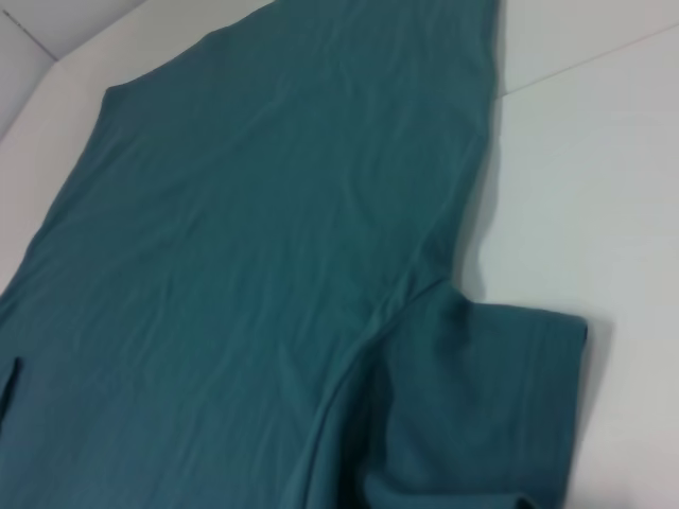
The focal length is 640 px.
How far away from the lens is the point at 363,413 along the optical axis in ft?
1.00

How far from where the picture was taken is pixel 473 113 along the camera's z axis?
39.5 cm

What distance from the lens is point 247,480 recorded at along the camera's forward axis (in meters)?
0.33

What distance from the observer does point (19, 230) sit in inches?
29.62

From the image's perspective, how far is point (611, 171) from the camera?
1.022 ft

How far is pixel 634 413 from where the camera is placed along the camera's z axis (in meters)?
0.24

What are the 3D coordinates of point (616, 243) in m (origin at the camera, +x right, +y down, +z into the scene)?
(0.120, -0.006, 0.287)

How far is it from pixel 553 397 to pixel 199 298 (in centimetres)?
26.3

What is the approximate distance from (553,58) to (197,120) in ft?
1.20

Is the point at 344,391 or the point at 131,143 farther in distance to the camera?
the point at 131,143

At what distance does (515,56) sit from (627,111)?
0.10m

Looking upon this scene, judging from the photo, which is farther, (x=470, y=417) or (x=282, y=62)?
(x=282, y=62)

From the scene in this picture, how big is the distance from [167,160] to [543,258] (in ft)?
1.38

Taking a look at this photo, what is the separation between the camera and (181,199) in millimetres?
552

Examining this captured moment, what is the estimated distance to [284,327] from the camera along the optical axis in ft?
1.23

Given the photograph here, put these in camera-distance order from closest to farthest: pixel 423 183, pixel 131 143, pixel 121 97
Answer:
1. pixel 423 183
2. pixel 131 143
3. pixel 121 97

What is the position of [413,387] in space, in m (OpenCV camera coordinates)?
(0.031, 0.060, 0.296)
